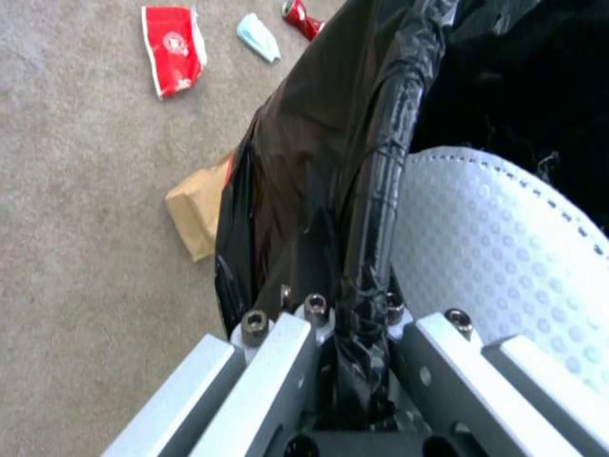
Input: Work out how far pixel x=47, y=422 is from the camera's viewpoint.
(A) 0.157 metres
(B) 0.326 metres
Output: B
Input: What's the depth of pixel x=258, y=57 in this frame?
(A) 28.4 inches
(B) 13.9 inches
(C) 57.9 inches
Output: A
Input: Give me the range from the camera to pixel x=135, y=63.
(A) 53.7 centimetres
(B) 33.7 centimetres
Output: A
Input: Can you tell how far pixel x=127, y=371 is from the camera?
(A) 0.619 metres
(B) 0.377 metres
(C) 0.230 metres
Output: B
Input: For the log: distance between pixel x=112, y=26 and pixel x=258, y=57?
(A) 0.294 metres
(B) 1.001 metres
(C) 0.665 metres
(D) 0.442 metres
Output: A
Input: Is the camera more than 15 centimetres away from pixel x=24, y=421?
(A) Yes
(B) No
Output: A
